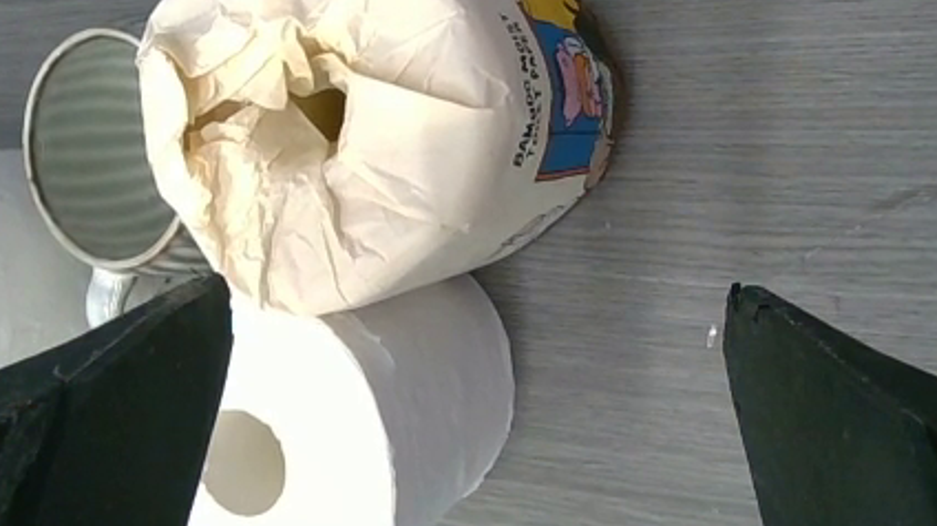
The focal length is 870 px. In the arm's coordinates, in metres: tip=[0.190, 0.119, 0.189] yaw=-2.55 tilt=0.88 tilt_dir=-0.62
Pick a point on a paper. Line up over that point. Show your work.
Paper: pixel (378, 98)
Spot straight below the gripper: (675, 216)
Offset right in the picture ≈ -0.051 m
Offset up in the picture ≈ 0.038 m
Picture right, in the arm's axes = (cos(yaw), sin(yaw)) = (cos(-2.55), sin(-2.55)) = (-0.830, -0.558)
Picture up, in the arm's axes = (-sin(yaw), cos(yaw)) = (0.558, -0.830)
Move = offset right × picture right + offset up × picture up = -0.051 × (-0.830, -0.558) + 0.038 × (0.558, -0.830) = (0.064, -0.003) m
New position = tip + move = (0.190, 0.119) + (0.064, -0.003) = (0.254, 0.116) m
Length of the move = √(0.064² + (-0.003)²) = 0.064 m
Lined up already (within 0.02 m)? 0.064 ≥ 0.02, so no
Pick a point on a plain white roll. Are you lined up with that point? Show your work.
Plain white roll: pixel (363, 418)
Spot straight below the gripper: (675, 216)
Offset right in the picture ≈ -0.069 m
Offset up in the picture ≈ -0.054 m
Picture right, in the arm's axes = (cos(yaw), sin(yaw)) = (cos(-2.55), sin(-2.55)) = (-0.830, -0.558)
Picture up, in the arm's axes = (-sin(yaw), cos(yaw)) = (0.558, -0.830)
Move = offset right × picture right + offset up × picture up = -0.069 × (-0.830, -0.558) + (-0.054) × (0.558, -0.830) = (0.027, 0.083) m
New position = tip + move = (0.190, 0.119) + (0.027, 0.083) = (0.217, 0.202) m
Length of the move = √(0.027² + 0.083²) = 0.087 m
Lined up (within 0.02 m)? 0.087 ≥ 0.02, so no
